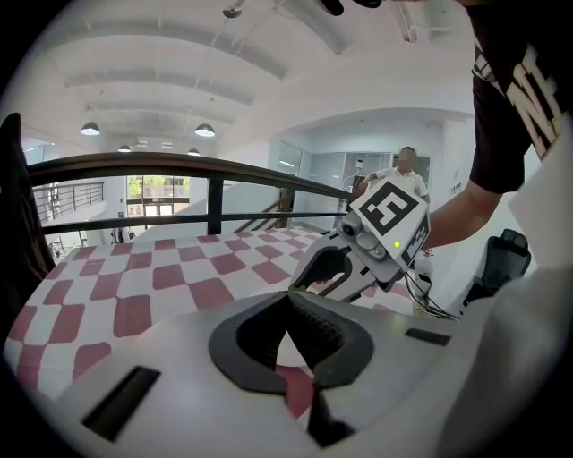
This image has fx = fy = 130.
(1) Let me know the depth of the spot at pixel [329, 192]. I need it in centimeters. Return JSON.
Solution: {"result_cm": 108.0}
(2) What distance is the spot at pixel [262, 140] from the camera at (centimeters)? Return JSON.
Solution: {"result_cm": 320.0}
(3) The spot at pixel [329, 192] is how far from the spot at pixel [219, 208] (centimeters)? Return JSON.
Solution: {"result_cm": 87.3}
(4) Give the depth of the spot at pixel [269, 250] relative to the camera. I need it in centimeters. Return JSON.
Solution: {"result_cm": 43.4}
